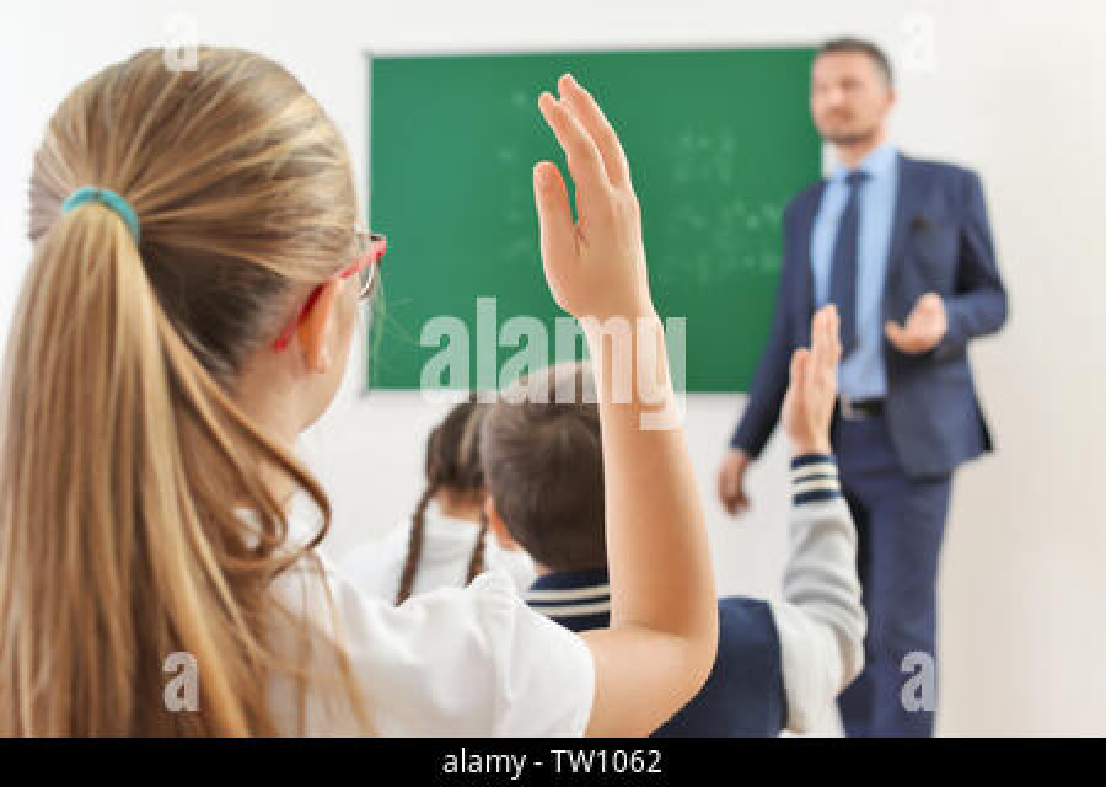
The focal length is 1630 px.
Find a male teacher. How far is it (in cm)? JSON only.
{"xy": [886, 365], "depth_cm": 324.9}
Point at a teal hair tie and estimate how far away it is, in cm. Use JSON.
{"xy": [104, 200], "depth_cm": 112.8}
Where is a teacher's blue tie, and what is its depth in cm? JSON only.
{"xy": [846, 261], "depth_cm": 334.1}
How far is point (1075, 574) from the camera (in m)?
3.622
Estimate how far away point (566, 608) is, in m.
1.671
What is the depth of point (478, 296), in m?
3.957
